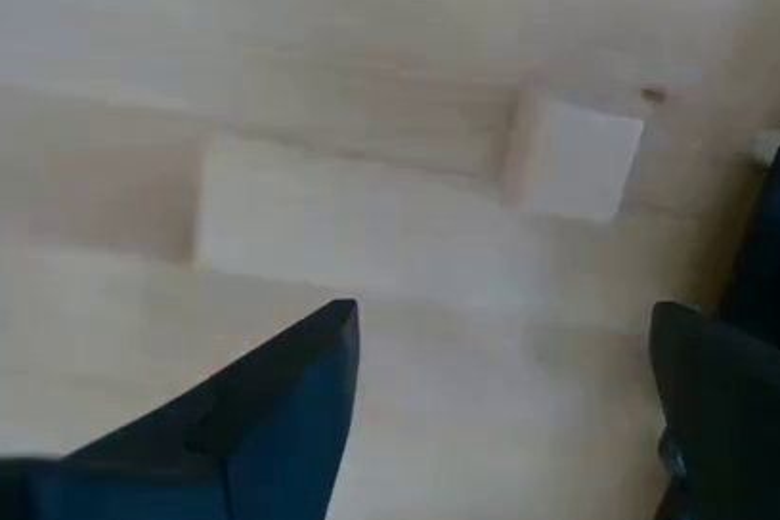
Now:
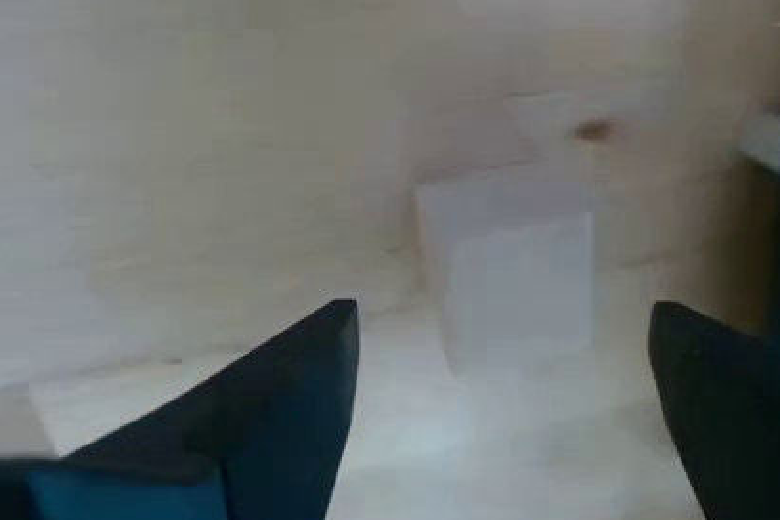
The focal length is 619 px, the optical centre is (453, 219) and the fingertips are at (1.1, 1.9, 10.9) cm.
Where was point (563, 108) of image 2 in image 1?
[639, 68]
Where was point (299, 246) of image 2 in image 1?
[431, 100]
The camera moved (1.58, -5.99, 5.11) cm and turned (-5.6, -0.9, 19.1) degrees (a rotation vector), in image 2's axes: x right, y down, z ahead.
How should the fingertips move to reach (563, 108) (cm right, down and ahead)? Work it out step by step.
Same point in image 1: (639, 68)
Lens distortion: small
Corrected for the turn = (639, 68) rotated by (5.6, 0.9, -19.1) degrees = (584, -55)
Shift in y = -55 - 108 = -163 px
Pixels from centre = -55 - 219 = -274 px
Depth = (focal length * move down - pixels from centre * move ahead) / shift = (619 * (-5.99) - (-274) * 5.11) / (-163) = (-3707.81 - (-1400.14)) / (-163) = -2307.67 / (-163) = 14.2 cm
Right of the camera = (x - centre x) * depth / focal length = (563 - 453) * 14.2 / 619 = 2.5 cm
Down from the camera = (y - centre y) * depth / focal length = (108 - 219) * 14.2 / 619 = -2.5 cm
From the fingertips = (right, down, depth) - fingertips = (2.5, -2.5, 14.2) - (1.1, 1.9, 10.9) = (1.4, -4.4, 3.3) cm
Would closing now pinch that exact spot? no
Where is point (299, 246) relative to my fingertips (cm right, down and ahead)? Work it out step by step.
Same point in image 1: (431, 100)
Lens distortion: small
Corrected for the turn = (431, 100) rotated by (5.6, 0.9, -19.1) degrees = (391, 50)
Shift in y = 50 - 246 = -196 px
Pixels from centre = 50 - 219 = -169 px
Depth = (focal length * move down - pixels from centre * move ahead) / shift = (619 * (-5.99) - (-169) * 5.11) / (-196) = (-3707.81 - (-863.59)) / (-196) = -2844.22 / (-196) = 14.5 cm
Right of the camera = (x - centre x) * depth / focal length = (299 - 453) * 14.5 / 619 = -3.6 cm
Down from the camera = (y - centre y) * depth / focal length = (246 - 219) * 14.5 / 619 = 0.6 cm
From the fingertips = (right, down, depth) - fingertips = (-3.6, 0.6, 14.5) - (1.1, 1.9, 10.9) = (-4.7, -1.3, 3.6) cm
Would closing now pinch that exact spot? no
